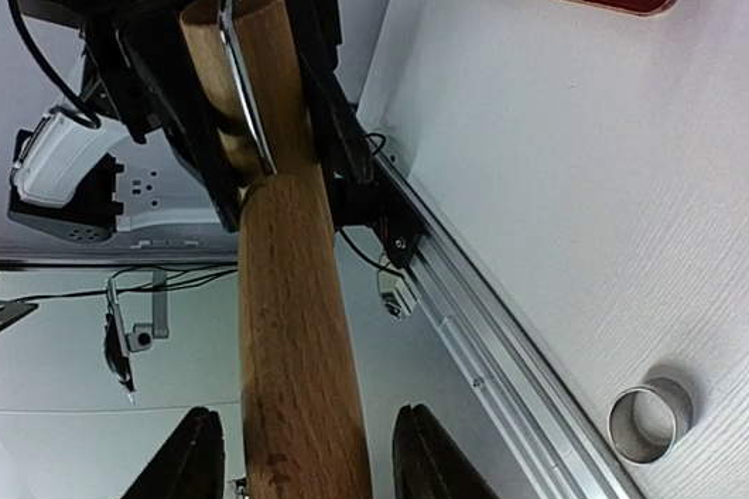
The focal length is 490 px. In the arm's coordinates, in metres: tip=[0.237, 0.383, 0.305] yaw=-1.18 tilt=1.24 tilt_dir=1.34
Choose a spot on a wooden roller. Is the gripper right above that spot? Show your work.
Wooden roller: at (304, 434)
Spot straight below the gripper: (322, 424)
Offset right in the image ≈ 0.012 m (measured in the arm's xy plane; from this camera angle, the point appears left of the landing spot)
Offset up in the image ≈ 0.004 m
Image right, in the arm's axes = (cos(yaw), sin(yaw)) = (cos(-1.18), sin(-1.18)) = (0.381, -0.925)
Image up, in the arm's axes = (-sin(yaw), cos(yaw)) = (0.925, 0.381)
Move = offset right × image right + offset up × image up = 0.012 × (0.381, -0.925) + 0.004 × (0.925, 0.381) = (0.008, -0.010) m
Goal = tip + move = (0.237, 0.383) + (0.008, -0.010) = (0.245, 0.373) m
Distance to move = √(0.008² + (-0.010)²) = 0.013 m
Lined up (within 0.02 m)? 0.013 < 0.02, so yes
